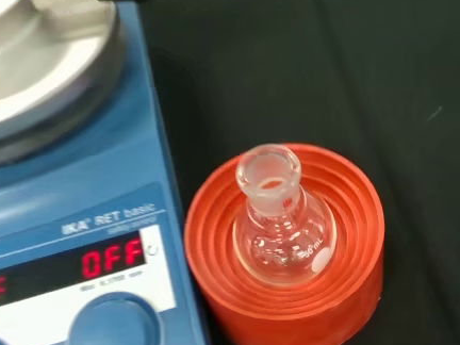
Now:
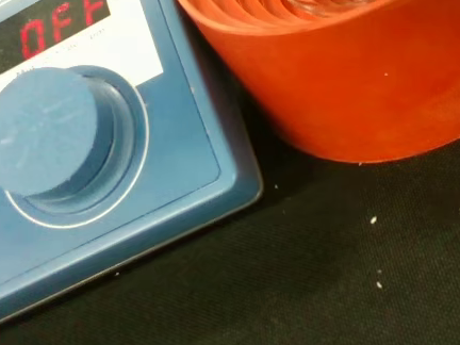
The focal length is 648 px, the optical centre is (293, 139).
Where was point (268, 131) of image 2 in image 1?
[215, 325]
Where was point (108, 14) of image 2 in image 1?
[144, 263]
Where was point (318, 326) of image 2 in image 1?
out of view
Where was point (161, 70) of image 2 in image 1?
[174, 306]
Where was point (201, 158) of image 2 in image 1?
out of view
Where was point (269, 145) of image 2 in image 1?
[215, 335]
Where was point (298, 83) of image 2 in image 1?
[250, 330]
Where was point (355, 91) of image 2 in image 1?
[278, 338]
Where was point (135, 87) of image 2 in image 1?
[158, 313]
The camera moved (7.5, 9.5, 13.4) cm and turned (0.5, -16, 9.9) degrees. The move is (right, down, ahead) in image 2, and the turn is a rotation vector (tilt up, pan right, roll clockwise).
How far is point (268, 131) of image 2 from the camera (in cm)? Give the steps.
In image 1: (215, 325)
Lens distortion: small
Without the rotation = (215, 325) rotated by (-0.5, 16, -9.9) degrees = (431, 328)
Shift in y = 328 - 131 = 197 px
Pixels from centre = 328 - 139 = 189 px
Depth = (focal length · move down - pixels from centre · move ahead) / shift = (648 · 9.5 - 189 · 13.4) / 197 = (6156 - 2532.6) / 197 = 3623.4 / 197 = 18.4 cm
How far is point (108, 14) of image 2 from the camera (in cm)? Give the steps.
In image 1: (144, 263)
Lens distortion: small
Without the rotation = (144, 263) rotated by (-0.5, 16, -9.9) degrees = (350, 274)
Shift in y = 274 - 14 = 260 px
Pixels from centre = 274 - 139 = 135 px
Depth = (focal length · move down - pixels from centre · move ahead) / shift = (648 · 9.5 - 135 · 13.4) / 260 = (6156 - 1809) / 260 = 4347 / 260 = 16.7 cm
